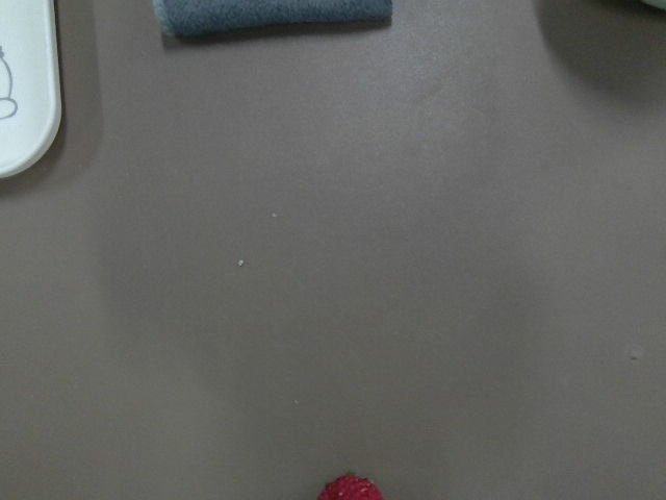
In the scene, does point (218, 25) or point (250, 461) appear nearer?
point (250, 461)

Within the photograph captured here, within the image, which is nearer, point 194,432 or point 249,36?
point 194,432

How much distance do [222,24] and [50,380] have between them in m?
0.20

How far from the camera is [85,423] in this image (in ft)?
0.78

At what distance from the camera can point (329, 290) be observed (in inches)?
9.24

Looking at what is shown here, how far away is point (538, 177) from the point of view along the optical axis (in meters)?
0.23

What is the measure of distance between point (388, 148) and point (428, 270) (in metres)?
0.06

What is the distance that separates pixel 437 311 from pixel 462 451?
6.4 cm

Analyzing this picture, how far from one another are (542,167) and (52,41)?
26.4 centimetres

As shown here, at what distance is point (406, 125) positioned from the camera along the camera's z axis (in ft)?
0.79

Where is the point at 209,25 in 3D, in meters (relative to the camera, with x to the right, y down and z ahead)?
(-0.064, -0.115, 0.248)

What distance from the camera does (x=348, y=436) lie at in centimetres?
22.6

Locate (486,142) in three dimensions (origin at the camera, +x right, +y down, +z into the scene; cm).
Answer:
(7.6, -5.2, 23.7)

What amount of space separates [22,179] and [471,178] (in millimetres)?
234

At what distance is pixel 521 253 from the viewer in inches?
9.04

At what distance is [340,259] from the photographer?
0.24 meters

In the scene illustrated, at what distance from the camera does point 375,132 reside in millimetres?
242

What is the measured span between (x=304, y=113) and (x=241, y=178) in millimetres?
47

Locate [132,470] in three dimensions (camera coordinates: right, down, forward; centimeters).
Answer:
(-9.7, 10.7, 23.2)

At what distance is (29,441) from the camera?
0.24m
